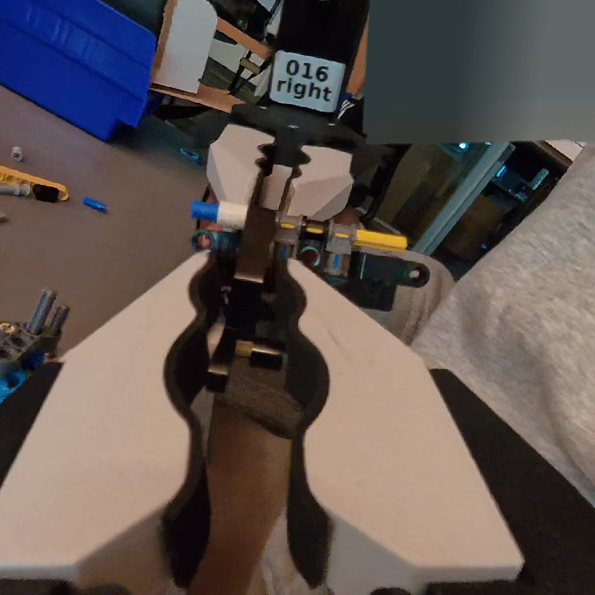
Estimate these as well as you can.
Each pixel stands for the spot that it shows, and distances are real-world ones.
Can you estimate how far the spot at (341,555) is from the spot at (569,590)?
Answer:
26mm
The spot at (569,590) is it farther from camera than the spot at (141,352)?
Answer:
no
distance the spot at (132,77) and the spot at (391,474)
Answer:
451mm
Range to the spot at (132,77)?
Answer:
448mm
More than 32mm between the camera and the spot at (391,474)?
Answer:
yes
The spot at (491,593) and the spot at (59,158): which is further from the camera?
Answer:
the spot at (59,158)
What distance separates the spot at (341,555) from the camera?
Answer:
70mm
